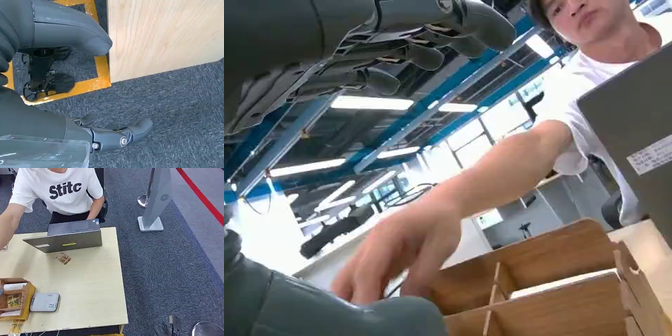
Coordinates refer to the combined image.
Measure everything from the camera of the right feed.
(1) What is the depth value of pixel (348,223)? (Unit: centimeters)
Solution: I'd say 72.2 centimeters.
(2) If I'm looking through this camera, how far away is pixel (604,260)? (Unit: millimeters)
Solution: Maybe 258 millimeters.
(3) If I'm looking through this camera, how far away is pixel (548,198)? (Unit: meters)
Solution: Roughly 2.539 meters from the viewpoint.
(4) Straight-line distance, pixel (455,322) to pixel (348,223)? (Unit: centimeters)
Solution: They're about 51.6 centimeters apart.
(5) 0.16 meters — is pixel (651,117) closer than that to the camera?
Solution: no
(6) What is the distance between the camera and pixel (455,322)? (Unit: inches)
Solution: Approximately 10.6 inches.
